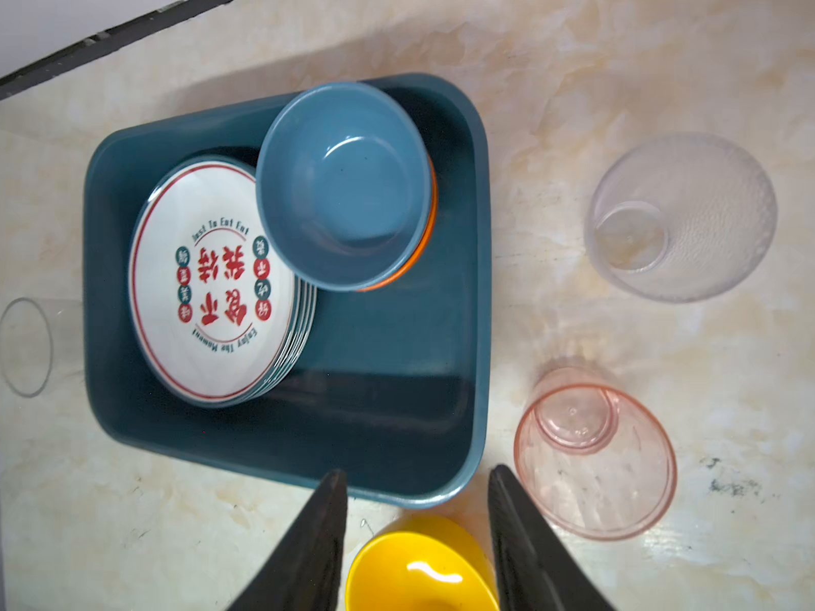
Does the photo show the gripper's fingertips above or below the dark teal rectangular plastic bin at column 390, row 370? below
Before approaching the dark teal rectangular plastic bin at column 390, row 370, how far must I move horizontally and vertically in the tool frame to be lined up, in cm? 1.9 to the left and 9.7 down
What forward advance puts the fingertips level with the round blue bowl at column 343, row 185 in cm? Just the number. 18.6
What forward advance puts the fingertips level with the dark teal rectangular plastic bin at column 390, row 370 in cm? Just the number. 16.6
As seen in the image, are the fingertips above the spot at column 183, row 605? yes
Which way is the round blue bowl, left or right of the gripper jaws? left
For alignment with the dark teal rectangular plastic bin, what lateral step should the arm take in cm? 1.9 to the left
